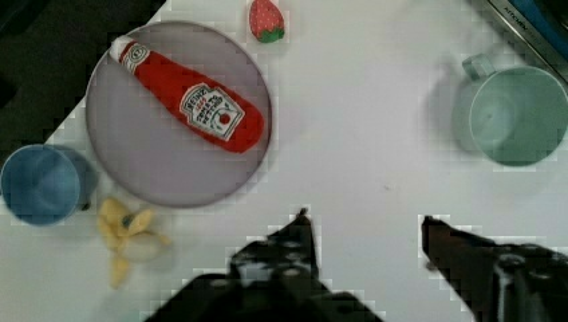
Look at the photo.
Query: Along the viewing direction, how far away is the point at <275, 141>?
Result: Close to 57.2cm.
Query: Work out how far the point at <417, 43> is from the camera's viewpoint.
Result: Maybe 58.2cm.
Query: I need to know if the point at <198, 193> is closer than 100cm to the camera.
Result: Yes.
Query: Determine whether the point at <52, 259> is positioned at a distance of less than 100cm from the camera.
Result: Yes.
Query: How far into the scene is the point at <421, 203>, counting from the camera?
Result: Depth: 57.6cm.
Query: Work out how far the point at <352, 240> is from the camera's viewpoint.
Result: Looks like 57.2cm.
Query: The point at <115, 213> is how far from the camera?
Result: I'd say 55.1cm.
